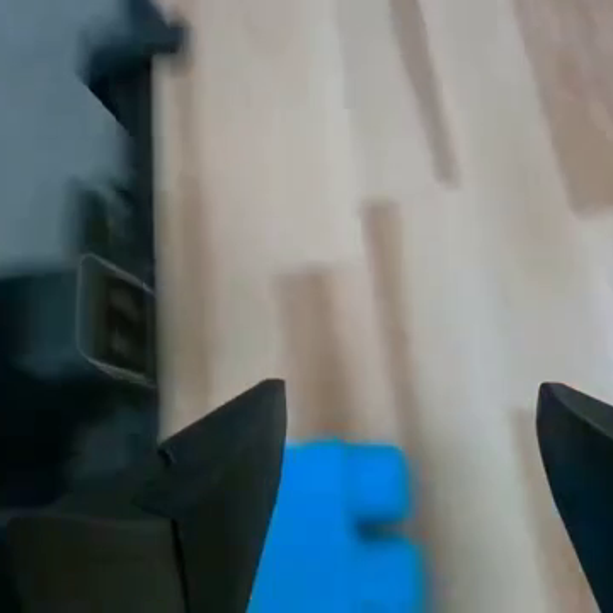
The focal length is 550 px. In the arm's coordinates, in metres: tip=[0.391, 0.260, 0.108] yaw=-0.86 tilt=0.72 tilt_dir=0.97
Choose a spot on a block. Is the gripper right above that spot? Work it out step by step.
Block: at (336, 528)
Spot straight below the gripper: (452, 451)
Gap right in the picture ≈ -0.037 m
Gap up in the picture ≈ -0.028 m
Picture right, in the arm's axes = (cos(yaw), sin(yaw)) = (cos(-0.86), sin(-0.86)) = (0.652, -0.758)
Picture up, in the arm's axes = (-sin(yaw), cos(yaw)) = (0.758, 0.652)
Move = gap right * picture right + gap up * picture up = -0.037 * (0.652, -0.758) + (-0.028) * (0.758, 0.652) = (-0.045, 0.010) m
Goal = tip + move = (0.391, 0.260) + (-0.045, 0.010) = (0.346, 0.270) m
Length of the move = sqrt((-0.045)^2 + 0.010^2) = 0.046 m
Lined up (within 0.02 m)? 0.046 >= 0.02, so no
